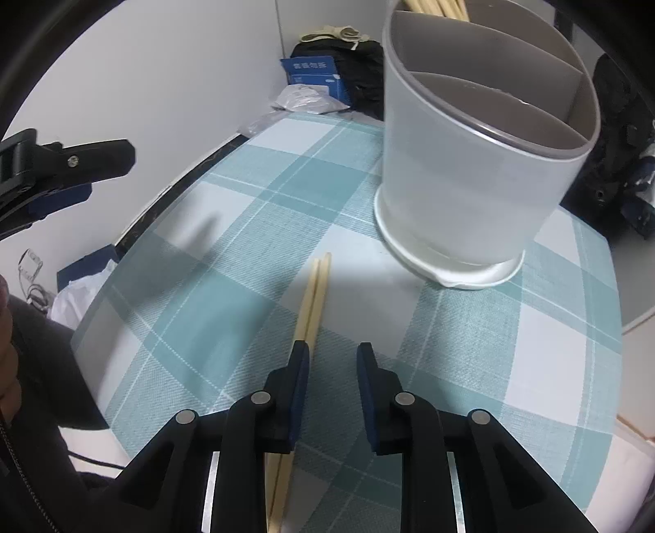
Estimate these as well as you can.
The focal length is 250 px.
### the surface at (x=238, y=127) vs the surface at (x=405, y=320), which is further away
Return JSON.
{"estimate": "surface at (x=238, y=127)"}

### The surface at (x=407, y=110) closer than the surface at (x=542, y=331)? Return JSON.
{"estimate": true}

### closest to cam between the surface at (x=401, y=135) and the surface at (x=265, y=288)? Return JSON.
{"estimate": "surface at (x=401, y=135)"}

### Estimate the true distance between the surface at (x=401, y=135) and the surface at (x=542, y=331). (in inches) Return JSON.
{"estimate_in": 6.0}

